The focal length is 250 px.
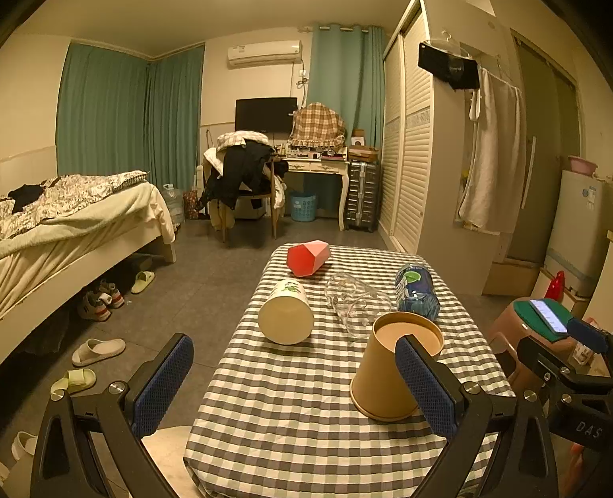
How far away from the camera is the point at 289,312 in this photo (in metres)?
0.291

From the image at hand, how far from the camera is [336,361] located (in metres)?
0.279

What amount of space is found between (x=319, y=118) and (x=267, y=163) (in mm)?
1032

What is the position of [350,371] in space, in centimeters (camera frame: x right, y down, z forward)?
(5.3, 14.4, 26.3)

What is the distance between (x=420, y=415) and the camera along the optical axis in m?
0.196

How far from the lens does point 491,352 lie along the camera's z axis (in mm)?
271

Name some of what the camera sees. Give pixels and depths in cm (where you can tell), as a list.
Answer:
- white paper cup (286, 317): 29.2 cm
- red faceted cup (307, 257): 46.2 cm
- brown paper cup (390, 368)
- checkered table (303, 411): 20.7 cm
- wardrobe (422, 152)
- bed (65, 220)

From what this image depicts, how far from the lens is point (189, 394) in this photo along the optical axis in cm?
67.3

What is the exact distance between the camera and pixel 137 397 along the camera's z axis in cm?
5.5

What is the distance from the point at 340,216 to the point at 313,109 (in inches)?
49.48

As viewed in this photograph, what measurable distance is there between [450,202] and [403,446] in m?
1.353

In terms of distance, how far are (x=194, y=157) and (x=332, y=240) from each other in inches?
86.34

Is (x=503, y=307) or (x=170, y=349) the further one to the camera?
(x=503, y=307)

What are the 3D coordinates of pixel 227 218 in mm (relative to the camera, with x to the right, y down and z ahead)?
(-690, -273, 2081)

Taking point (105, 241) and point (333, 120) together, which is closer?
point (105, 241)

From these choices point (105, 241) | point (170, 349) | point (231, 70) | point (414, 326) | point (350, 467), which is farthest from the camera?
point (231, 70)

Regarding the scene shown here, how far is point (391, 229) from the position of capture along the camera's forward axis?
208.0 centimetres

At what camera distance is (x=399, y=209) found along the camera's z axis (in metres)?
1.916
